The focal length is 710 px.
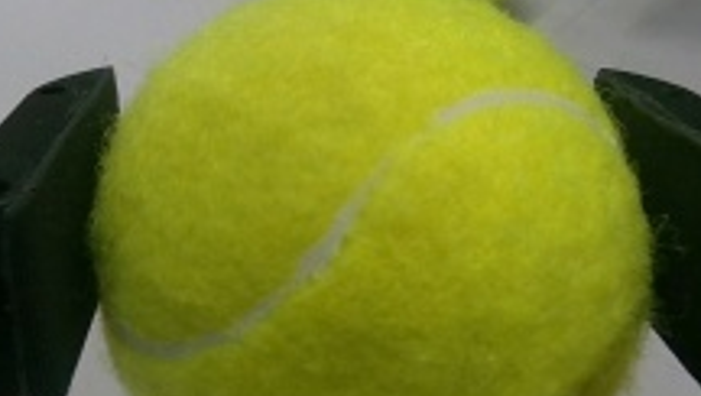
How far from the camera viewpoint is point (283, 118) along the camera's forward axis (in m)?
0.074

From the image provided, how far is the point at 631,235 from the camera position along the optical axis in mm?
82

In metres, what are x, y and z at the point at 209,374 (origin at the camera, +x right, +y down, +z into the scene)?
(-0.015, 0.019, 0.076)

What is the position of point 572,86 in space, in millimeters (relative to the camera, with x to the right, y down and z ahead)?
(26, -13, 84)

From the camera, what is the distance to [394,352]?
7.1cm

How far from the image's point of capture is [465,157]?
0.236 ft

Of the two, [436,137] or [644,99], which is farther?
[644,99]

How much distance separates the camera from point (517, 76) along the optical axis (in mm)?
80

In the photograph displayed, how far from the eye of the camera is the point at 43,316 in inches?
3.06

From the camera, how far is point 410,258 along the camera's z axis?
7.0 cm

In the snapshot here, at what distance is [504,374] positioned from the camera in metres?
0.073

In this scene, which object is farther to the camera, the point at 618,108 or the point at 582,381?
the point at 618,108

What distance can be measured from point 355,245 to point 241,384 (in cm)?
2.0

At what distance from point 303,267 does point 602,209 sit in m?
0.034

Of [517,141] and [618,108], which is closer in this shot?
[517,141]

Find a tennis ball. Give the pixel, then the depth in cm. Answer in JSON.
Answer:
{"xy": [374, 261], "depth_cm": 7.0}
